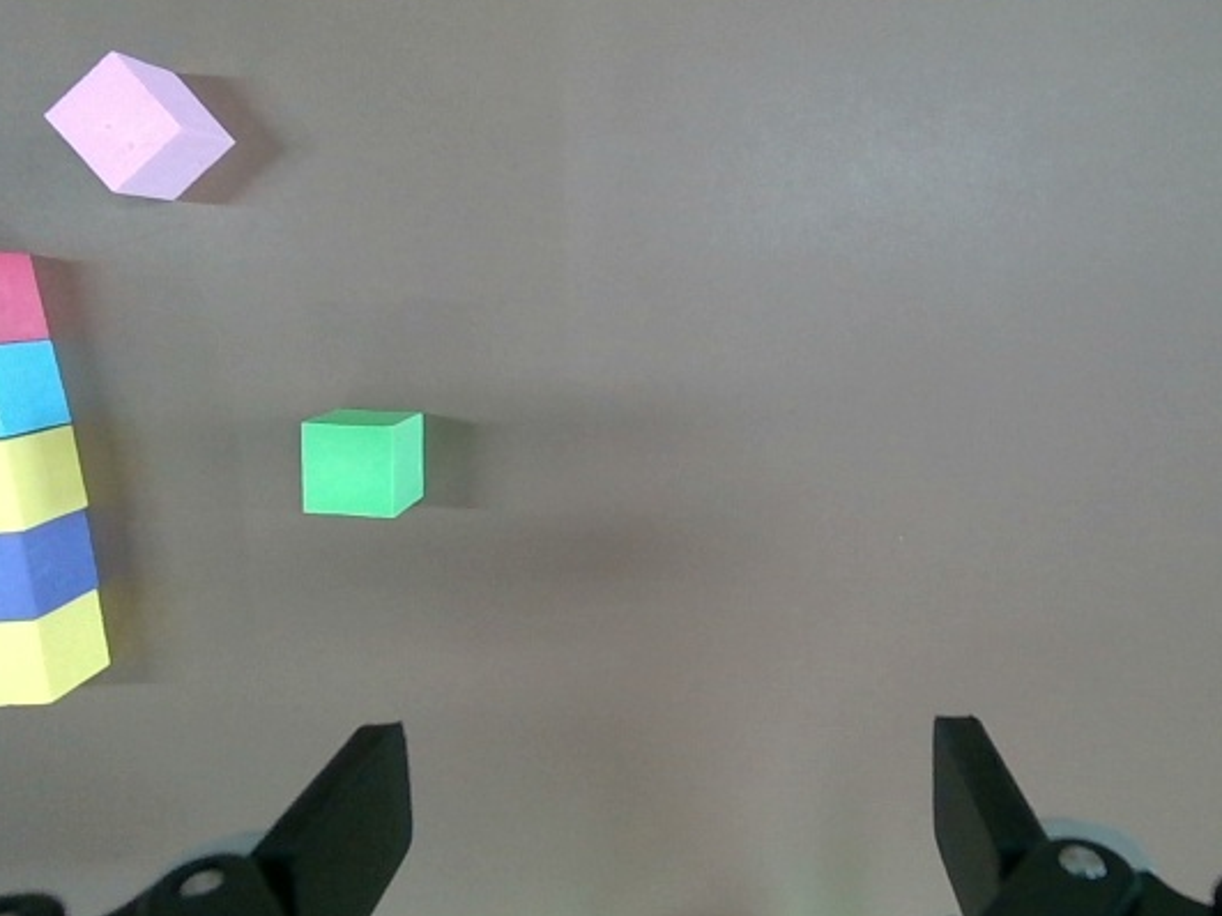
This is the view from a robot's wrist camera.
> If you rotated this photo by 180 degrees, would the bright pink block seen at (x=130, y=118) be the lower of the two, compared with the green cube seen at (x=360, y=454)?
yes
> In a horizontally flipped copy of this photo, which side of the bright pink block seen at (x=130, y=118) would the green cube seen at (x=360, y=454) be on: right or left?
left
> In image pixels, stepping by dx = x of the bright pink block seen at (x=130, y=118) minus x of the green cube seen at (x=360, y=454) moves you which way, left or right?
left
